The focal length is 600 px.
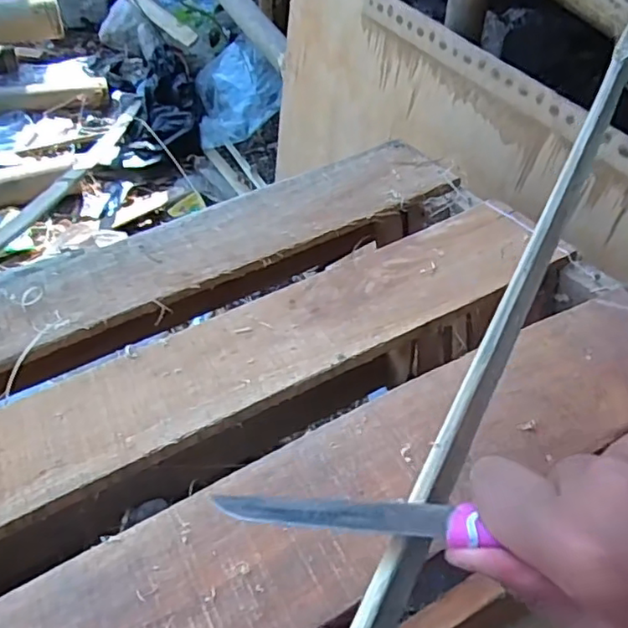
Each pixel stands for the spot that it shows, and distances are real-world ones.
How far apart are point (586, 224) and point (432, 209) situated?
136 mm

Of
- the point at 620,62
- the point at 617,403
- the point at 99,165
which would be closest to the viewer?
the point at 617,403

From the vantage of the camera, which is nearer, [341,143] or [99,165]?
[341,143]

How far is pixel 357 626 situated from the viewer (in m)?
0.20

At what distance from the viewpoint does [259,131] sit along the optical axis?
1134 mm

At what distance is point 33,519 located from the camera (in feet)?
1.01

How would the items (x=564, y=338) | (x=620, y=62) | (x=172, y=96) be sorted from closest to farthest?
1. (x=564, y=338)
2. (x=620, y=62)
3. (x=172, y=96)

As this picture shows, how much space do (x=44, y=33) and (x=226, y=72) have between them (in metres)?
0.42

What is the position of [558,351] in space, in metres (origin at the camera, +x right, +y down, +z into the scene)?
(0.143, 0.022, 0.348)

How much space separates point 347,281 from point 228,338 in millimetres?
94

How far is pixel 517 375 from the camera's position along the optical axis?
0.34 m

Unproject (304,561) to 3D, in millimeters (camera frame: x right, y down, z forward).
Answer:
(-4, 112, 269)

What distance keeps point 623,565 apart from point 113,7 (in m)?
1.52

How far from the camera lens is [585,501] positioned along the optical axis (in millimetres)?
187

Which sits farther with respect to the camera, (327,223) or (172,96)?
(172,96)

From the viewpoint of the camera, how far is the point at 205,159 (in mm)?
1075

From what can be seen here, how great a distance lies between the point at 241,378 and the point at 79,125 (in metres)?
1.01

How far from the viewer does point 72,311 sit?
1.359ft

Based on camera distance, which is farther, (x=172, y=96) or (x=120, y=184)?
(x=172, y=96)

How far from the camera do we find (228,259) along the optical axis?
44.3cm

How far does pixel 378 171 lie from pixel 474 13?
0.947 ft

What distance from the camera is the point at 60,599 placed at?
0.27 metres

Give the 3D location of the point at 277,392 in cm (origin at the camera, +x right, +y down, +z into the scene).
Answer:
(-2.1, 4.6, 34.8)
